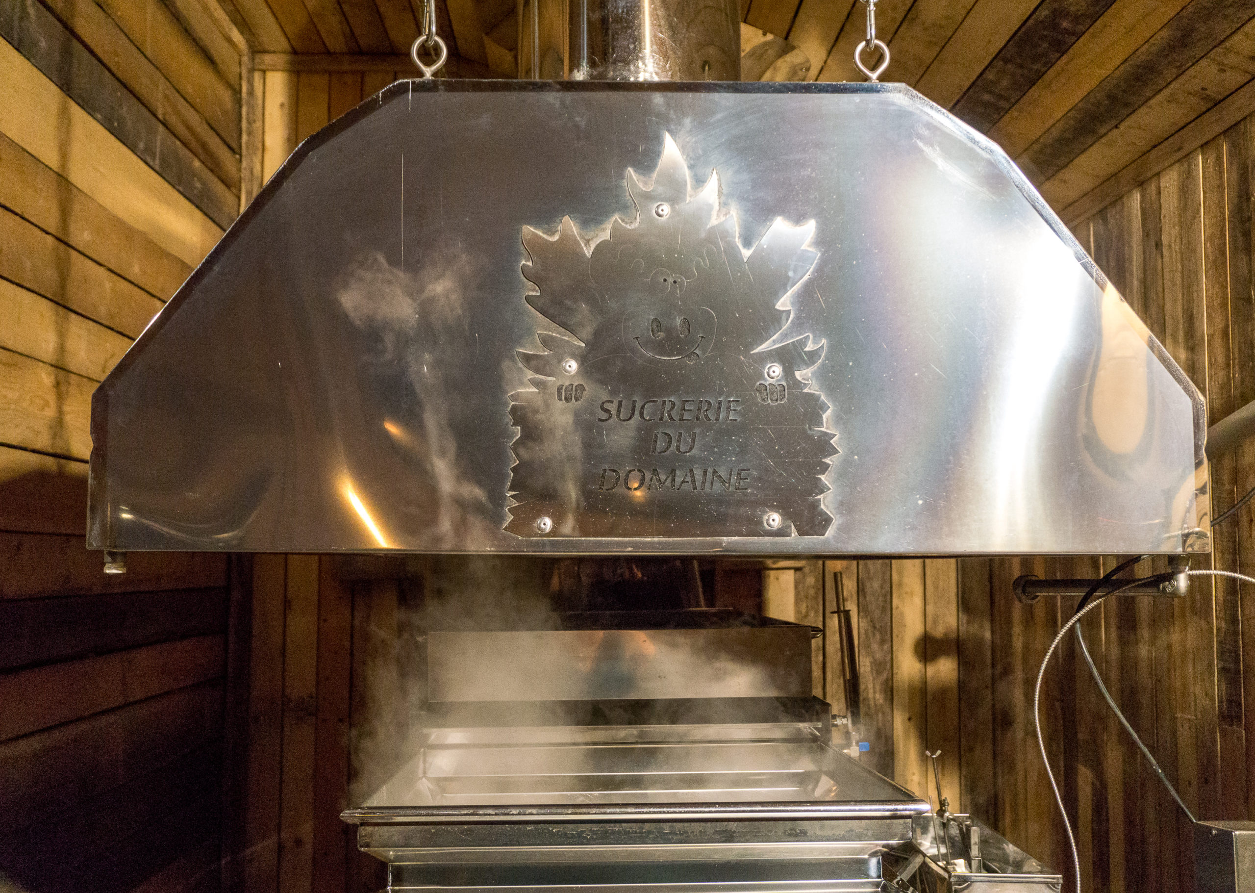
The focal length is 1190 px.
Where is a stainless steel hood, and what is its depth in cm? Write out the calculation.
Location: (646, 344)
Edges: (135, 344), (1159, 344)
Size in pixels = 1159 − 135 = 1024 px
True size ≈ 129.2 cm
Depth = focal length × true size / size in pixels = 1190 × 129.2 / 1024 = 150.1 cm
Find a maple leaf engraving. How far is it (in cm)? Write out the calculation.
Location: (668, 376)
Edges: (668, 135), (671, 534)
Size in pixels = √((671 − 668)² + (534 − 135)²) = 399 px
True size ≈ 49.9 cm
Depth = focal length × true size / size in pixels = 1190 × 49.9 / 399 = 148.8 cm
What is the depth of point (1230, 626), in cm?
200.1
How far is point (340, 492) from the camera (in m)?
1.469
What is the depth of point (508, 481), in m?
1.472
